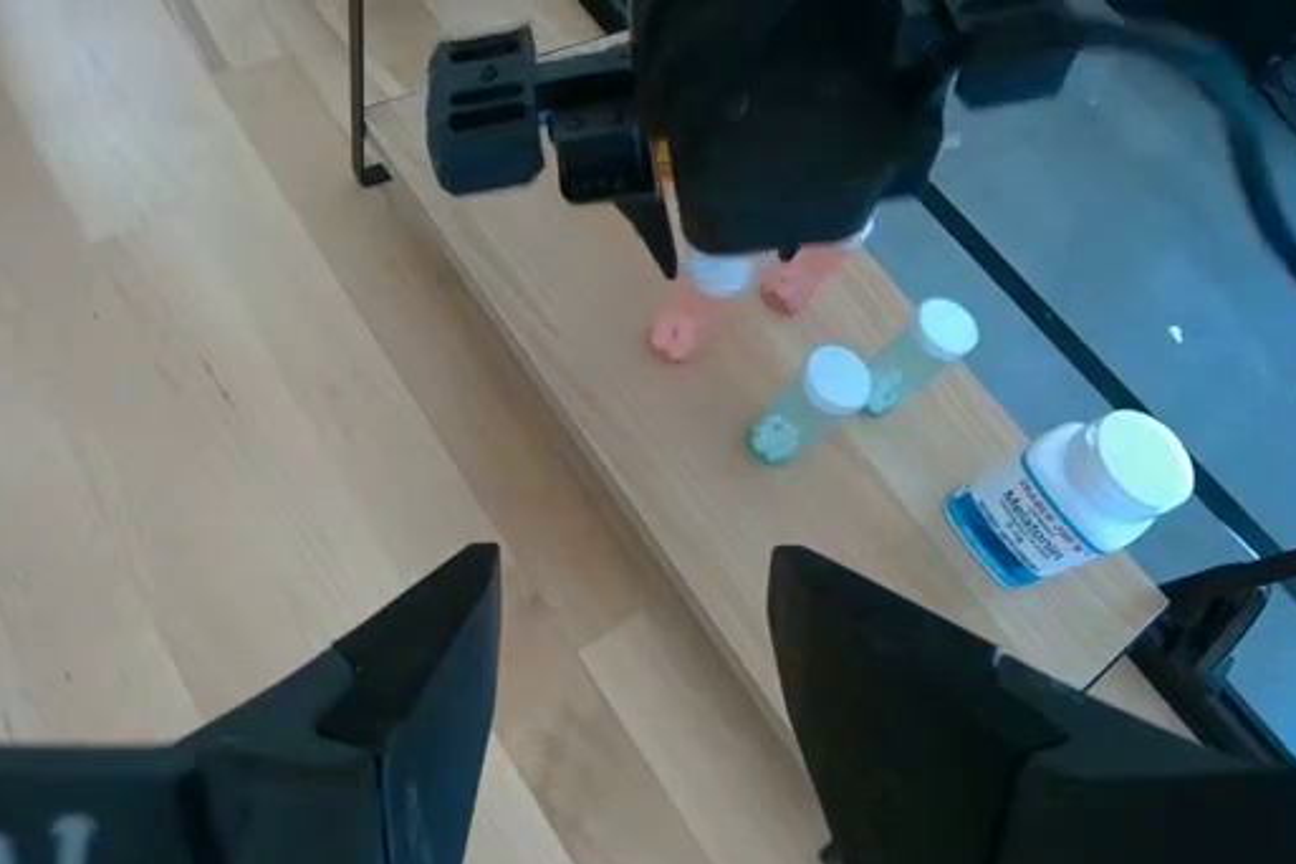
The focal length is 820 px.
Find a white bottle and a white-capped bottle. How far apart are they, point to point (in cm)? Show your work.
White bottle: pixel (1067, 504), depth ≈ 30.8 cm
White-capped bottle: pixel (938, 339), depth ≈ 33.2 cm
Difference in the image plane ≈ 7.6 cm
Depth difference = 33.2 - 30.8 = 2.4 cm
Distance = √(difference in the image plane² + depth difference²) = √(7.6² + 2.4²) = 8.0 cm
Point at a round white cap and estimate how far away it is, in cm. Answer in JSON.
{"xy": [837, 380], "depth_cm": 30.9}
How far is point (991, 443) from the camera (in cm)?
39.1
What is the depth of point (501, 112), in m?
0.227
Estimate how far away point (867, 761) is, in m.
0.080
